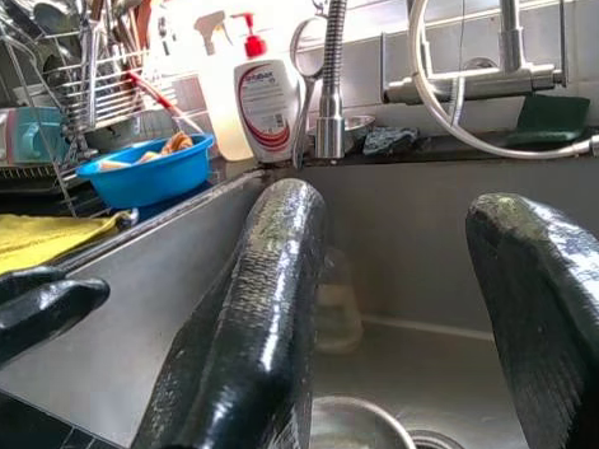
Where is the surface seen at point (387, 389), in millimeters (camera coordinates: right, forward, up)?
(97, 564, -183)

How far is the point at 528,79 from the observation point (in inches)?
18.17

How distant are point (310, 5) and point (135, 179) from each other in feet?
1.007

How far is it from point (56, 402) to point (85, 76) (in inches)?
16.55

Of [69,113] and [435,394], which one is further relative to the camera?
[69,113]

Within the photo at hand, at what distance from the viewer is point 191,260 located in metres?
0.578

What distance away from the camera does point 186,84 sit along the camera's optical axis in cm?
75.9

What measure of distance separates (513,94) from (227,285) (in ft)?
1.587

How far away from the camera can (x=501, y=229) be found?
0.079 m

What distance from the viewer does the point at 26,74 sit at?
75.5 cm

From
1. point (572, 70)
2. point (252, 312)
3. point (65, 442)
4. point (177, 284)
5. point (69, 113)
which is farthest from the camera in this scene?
point (69, 113)

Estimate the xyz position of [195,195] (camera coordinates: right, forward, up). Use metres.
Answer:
(-0.124, 0.612, 0.036)

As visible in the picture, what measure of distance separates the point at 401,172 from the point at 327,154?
6.84 inches

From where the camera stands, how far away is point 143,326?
53.2 cm

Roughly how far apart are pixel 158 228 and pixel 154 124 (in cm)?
30.6

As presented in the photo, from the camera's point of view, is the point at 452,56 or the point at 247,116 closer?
the point at 452,56

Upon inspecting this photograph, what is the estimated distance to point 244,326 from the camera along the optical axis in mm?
61

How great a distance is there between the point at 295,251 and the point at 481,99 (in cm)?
48.0

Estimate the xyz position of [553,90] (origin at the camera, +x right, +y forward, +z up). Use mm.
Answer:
(257, 488, 135)

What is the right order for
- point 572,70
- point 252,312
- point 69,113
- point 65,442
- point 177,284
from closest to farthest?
point 252,312 < point 65,442 < point 572,70 < point 177,284 < point 69,113

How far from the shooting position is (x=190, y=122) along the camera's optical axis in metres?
0.753

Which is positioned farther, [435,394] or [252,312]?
[435,394]

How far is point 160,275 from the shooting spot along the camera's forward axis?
1.797 ft
